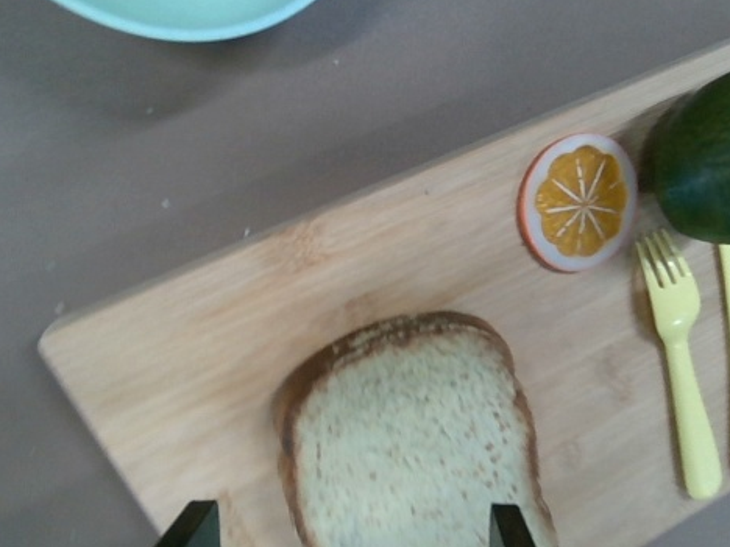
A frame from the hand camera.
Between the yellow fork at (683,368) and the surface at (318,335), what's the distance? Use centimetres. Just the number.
18.4
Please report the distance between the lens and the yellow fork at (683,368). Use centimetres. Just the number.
28.8
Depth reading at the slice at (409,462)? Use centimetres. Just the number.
25.0
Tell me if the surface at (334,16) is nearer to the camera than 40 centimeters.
yes
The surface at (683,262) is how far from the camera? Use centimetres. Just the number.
27.1
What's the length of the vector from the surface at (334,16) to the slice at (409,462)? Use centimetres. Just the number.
17.8
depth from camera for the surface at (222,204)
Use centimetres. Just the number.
23.3
